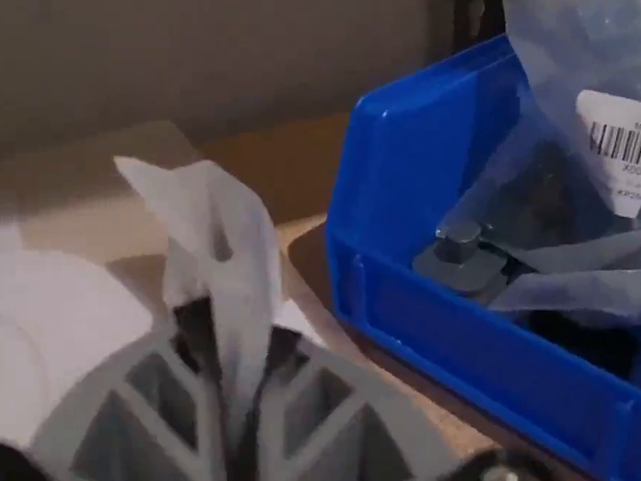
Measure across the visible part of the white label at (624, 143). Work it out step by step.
True size ~ 2.9 cm
Edges: (611, 209), (634, 100)
Size in the image = sqrt((634 - 611)**2 + (209 - 100)**2) = 111 px
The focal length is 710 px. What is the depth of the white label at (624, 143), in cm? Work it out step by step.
Depth = focal length * true size / size in the image = 710 * 2.9 / 111 = 18.5 cm
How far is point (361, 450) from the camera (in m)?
0.094
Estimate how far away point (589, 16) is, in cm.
18.4
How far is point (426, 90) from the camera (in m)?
0.212
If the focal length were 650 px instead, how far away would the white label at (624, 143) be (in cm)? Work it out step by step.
Depth = focal length * true size / size in the image = 650 * 2.9 / 111 = 17.0 cm
